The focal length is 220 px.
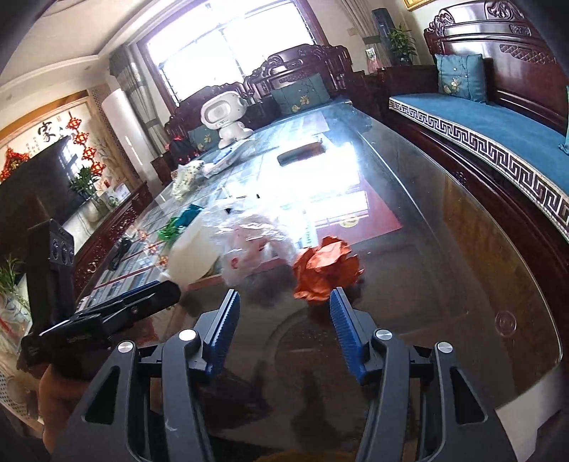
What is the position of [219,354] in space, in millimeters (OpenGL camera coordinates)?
(-26, -46, -75)

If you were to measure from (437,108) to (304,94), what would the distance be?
4.363 ft

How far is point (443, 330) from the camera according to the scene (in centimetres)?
11.7

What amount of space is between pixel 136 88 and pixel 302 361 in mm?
3051

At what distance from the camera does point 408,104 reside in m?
0.91

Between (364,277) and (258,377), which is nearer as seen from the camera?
(258,377)

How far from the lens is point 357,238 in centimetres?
22.5

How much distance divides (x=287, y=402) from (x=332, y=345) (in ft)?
0.18

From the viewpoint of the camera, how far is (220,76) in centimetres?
189.6

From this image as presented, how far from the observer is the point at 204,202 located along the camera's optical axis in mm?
512

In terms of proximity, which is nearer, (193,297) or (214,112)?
(193,297)

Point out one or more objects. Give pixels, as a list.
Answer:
- framed calligraphy (46, 130)

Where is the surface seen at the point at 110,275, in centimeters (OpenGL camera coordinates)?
(-45.7, -9.9, -43.9)

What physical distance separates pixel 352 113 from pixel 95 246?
188.3 cm

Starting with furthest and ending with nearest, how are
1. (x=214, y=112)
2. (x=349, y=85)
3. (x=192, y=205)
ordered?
(x=349, y=85)
(x=214, y=112)
(x=192, y=205)

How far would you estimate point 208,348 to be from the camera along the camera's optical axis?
0.236ft

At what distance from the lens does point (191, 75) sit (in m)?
1.88

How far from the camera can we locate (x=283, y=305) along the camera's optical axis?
0.20 m
